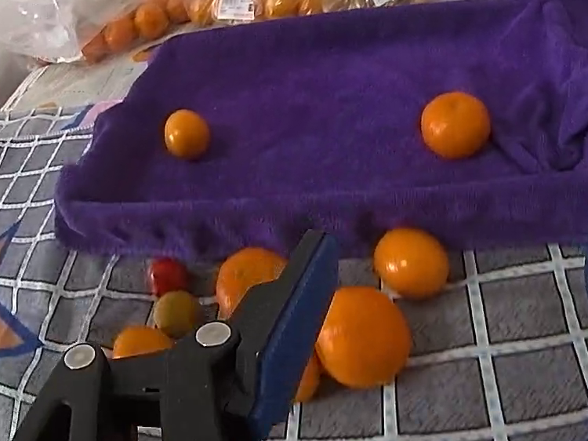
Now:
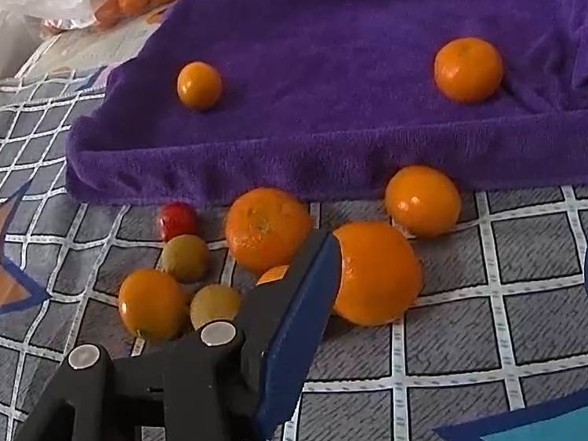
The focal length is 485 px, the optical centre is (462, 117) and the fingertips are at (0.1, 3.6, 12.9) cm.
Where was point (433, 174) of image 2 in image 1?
[422, 235]
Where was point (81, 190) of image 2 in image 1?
[70, 237]
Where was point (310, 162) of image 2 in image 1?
[300, 222]
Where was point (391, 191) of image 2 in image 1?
[380, 253]
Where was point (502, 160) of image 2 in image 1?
[489, 221]
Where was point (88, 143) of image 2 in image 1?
[76, 193]
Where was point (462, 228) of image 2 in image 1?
[450, 289]
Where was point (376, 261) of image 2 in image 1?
[366, 319]
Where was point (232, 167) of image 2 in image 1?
[222, 226]
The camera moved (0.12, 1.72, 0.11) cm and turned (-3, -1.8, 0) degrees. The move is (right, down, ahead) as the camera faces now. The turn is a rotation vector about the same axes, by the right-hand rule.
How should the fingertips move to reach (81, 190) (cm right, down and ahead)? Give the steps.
In image 1: (70, 237)
Lens distortion: too large to triangulate
Depth by eye ≈ 22.8 cm
Right of the camera ≈ -23.5 cm
Down from the camera ≈ 4.5 cm
From the fingertips = (right, down, depth) - fingertips = (-23.5, 4.5, 22.8) - (0.1, 3.6, 12.9) = (-23.6, 0.9, 9.9) cm
Between the fingers? no
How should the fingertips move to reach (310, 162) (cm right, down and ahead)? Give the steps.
In image 1: (300, 222)
Lens distortion: too large to triangulate
Depth by eye ≈ 22.2 cm
Right of the camera ≈ -7.2 cm
Down from the camera ≈ 2.1 cm
From the fingertips = (right, down, depth) - fingertips = (-7.2, 2.1, 22.2) - (0.1, 3.6, 12.9) = (-7.3, -1.5, 9.3) cm
Between the fingers? no
